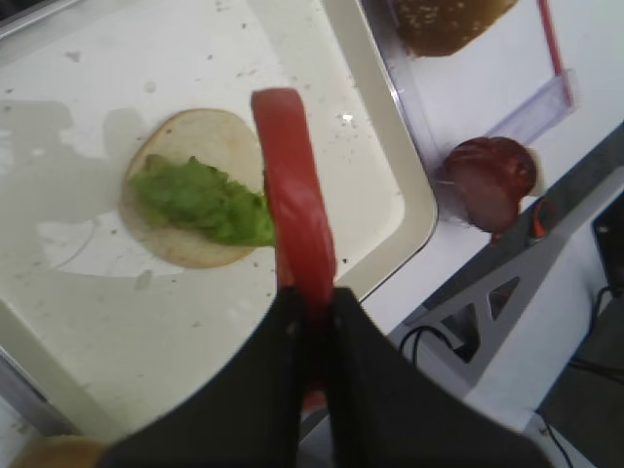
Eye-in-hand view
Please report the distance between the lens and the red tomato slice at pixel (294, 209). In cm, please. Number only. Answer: 10.4
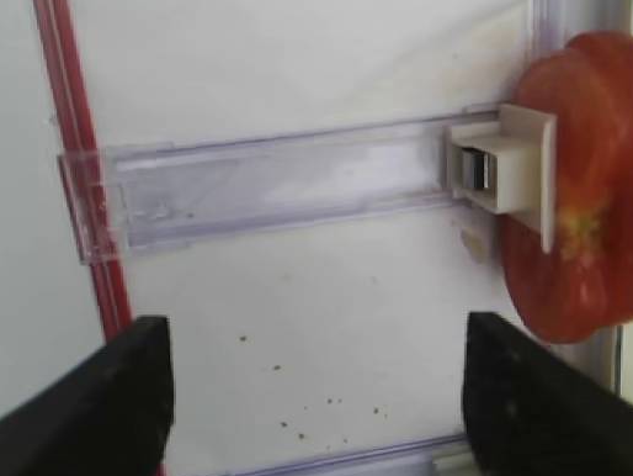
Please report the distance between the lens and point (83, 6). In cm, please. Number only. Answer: 19.3
